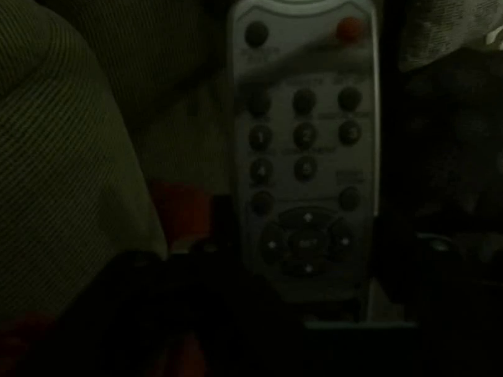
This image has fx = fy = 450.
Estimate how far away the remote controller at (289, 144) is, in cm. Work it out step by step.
Real size ≈ 4.5 cm
Edge pixels: (234, 146), (379, 141)
Size in pixels = √((379 - 234)² + (146 - 141)²) = 145 px
Depth = focal length · real size / size in pixels = 450 · 4.5 / 145 = 14.0 cm
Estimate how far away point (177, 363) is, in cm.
50.5
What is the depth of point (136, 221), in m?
0.465
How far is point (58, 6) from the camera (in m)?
0.553
